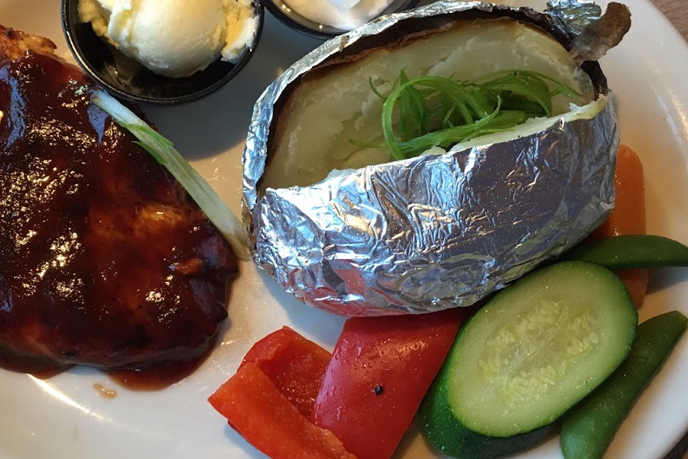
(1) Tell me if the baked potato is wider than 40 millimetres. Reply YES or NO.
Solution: YES
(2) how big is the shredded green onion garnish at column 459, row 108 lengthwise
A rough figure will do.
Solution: In the real world, the longest dimension of the shredded green onion garnish at column 459, row 108 is about 68 millimetres.
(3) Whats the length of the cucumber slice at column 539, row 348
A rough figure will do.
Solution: The maximum extent of the cucumber slice at column 539, row 348 is roughly 64 millimetres.
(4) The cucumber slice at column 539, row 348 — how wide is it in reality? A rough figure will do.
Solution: The span of the cucumber slice at column 539, row 348 from edge to edge is 40 millimetres.
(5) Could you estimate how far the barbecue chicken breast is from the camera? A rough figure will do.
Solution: From the look of it, the barbecue chicken breast is 276 millimetres from the camera.
